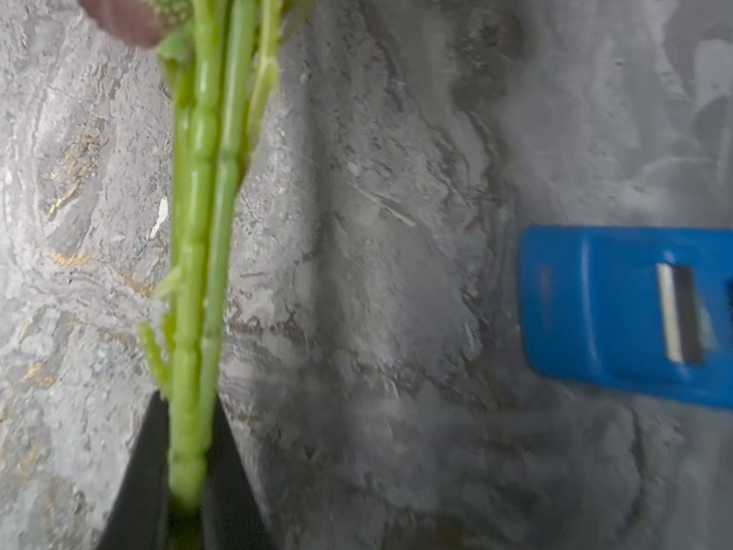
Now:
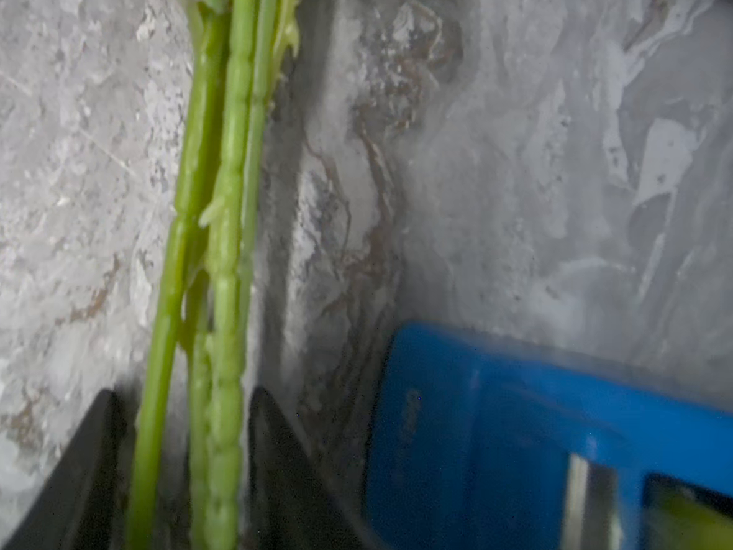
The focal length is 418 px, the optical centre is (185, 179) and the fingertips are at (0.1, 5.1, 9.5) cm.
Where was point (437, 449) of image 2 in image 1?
[567, 295]
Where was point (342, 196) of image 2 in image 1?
[459, 151]
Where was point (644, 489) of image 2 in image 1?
[730, 289]
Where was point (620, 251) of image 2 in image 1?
[692, 147]
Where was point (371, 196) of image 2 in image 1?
[479, 147]
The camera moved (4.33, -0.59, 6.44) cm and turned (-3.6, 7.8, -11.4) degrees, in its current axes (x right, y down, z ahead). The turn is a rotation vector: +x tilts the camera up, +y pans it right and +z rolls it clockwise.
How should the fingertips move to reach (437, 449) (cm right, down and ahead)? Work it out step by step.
In image 1: (567, 295)
Lens distortion: small
With the camera's turn undone = (567, 295) rotated by (3.6, -7.8, 11.4) degrees = (445, 316)
Shift in y = 316 - 449 = -133 px
Pixels from centre = 316 - 179 = 137 px
Depth = (focal length * move down - pixels from centre * move ahead) / shift = (418 * (-0.59) - 137 * 6.44) / (-133) = (-246.62 - 882.28) / (-133) = -1128.9 / (-133) = 8.5 cm
Right of the camera ≈ 5.2 cm
Down from the camera ≈ 5.2 cm
From the fingertips = (right, down, depth) - fingertips = (5.2, 5.2, 8.5) - (0.1, 5.1, 9.5) = (5.1, 0.1, -1.0) cm
Between the fingers? no
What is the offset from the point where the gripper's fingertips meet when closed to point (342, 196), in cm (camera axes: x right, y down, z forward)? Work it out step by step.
In image 1: (459, 151)
Lens distortion: small
With the camera's turn undone = (459, 151) rotated by (3.6, -7.8, 11.4) degrees = (387, 173)
Shift in x = 387 - 342 = 45 px
Pixels from centre = 387 - 185 = 202 px
Depth = (focal length * move right - pixels from centre * move ahead) / shift = (418 * 4.33 - 202 * 6.44) / 45 = (1809.94 - 1300.88) / 45 = 509.06 / 45 = 11.3 cm
Right of the camera = (x - centre x) * depth / focal length = (342 - 185) * 11.3 / 418 = 4.2 cm
Down from the camera = (y - centre y) * depth / focal length = (196 - 179) * 11.3 / 418 = 0.5 cm
From the fingertips = (right, down, depth) - fingertips = (4.2, 0.5, 11.3) - (0.1, 5.1, 9.5) = (4.1, -4.6, 1.8) cm
Between the fingers? no
